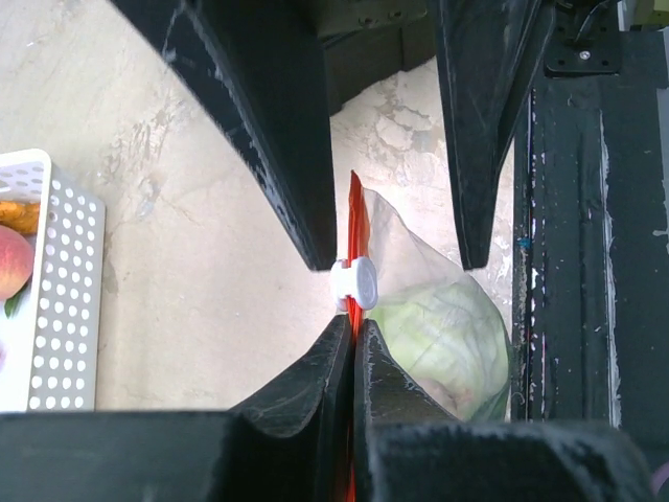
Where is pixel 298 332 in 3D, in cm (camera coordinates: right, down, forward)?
(-3.0, 7.1, 39.7)

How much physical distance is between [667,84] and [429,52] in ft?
0.740

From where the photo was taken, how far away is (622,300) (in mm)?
344

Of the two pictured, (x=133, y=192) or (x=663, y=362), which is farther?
(x=133, y=192)

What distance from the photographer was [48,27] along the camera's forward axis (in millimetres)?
572

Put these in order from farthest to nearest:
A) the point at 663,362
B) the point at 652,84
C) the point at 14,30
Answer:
1. the point at 14,30
2. the point at 652,84
3. the point at 663,362

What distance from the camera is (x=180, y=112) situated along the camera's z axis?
1.626 feet

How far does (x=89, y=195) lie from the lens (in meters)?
0.450

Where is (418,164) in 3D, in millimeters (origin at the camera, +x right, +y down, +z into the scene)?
(81, -82, 424)

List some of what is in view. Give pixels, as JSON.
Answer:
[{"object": "zipper", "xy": [353, 209]}, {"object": "light green cabbage", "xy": [442, 335]}]

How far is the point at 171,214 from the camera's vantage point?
0.458m

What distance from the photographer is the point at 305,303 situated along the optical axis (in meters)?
0.404

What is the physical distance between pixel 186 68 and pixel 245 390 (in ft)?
1.078

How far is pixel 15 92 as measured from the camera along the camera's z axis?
1.802 ft

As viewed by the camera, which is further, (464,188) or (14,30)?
(14,30)

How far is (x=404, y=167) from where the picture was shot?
426mm

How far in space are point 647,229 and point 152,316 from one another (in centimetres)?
44.4

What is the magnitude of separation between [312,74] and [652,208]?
0.358 m
